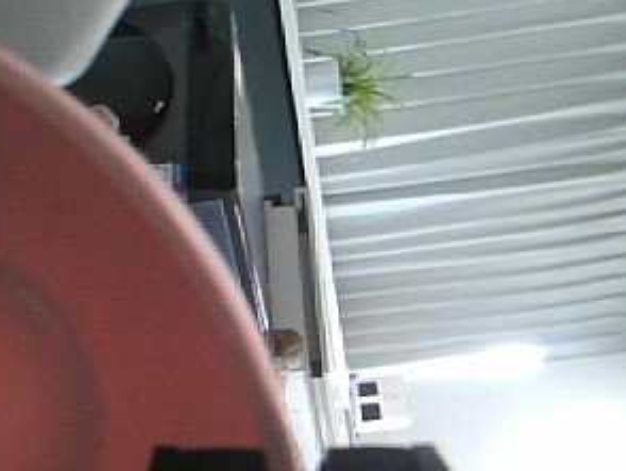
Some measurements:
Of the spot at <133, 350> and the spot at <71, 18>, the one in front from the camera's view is the spot at <133, 350>.
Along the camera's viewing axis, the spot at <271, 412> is 4.2 inches out.
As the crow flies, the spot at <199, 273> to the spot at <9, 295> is 2.4 inches.
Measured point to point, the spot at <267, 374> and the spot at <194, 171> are 67.9 inches apart.
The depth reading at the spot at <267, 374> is 4.2 inches.
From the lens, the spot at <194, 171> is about 71.5 inches away.
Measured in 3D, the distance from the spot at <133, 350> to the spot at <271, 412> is 2.0 inches.
